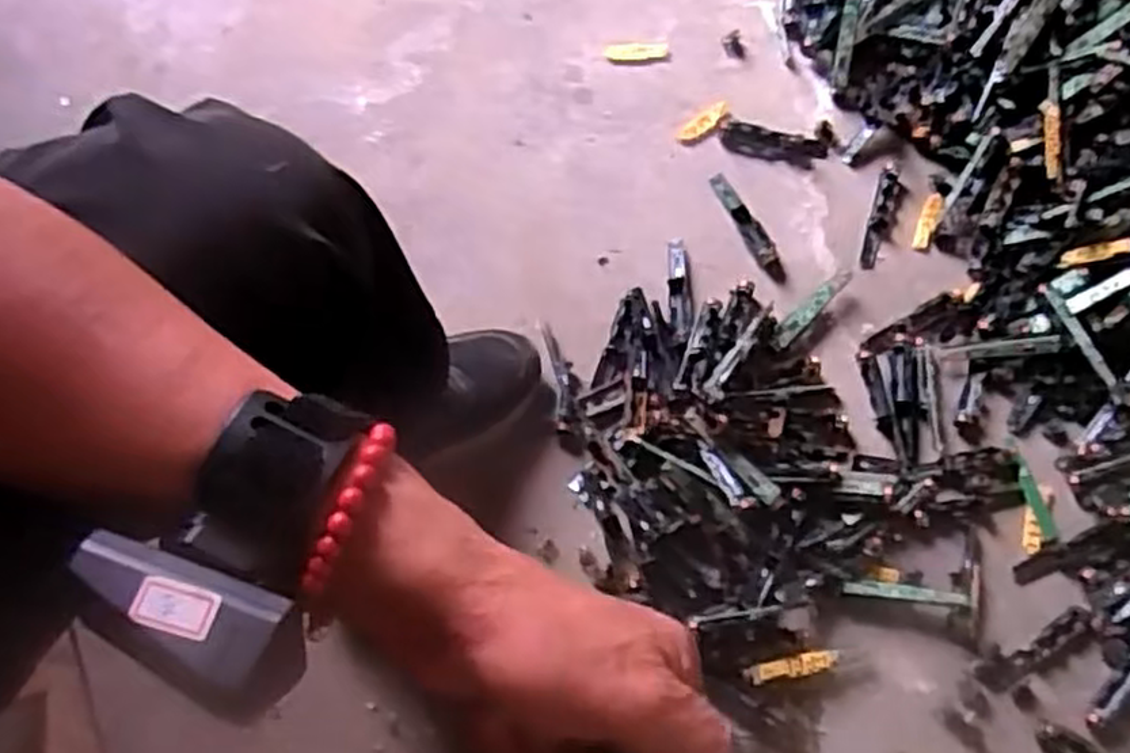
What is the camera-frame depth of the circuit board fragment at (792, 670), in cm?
75.5
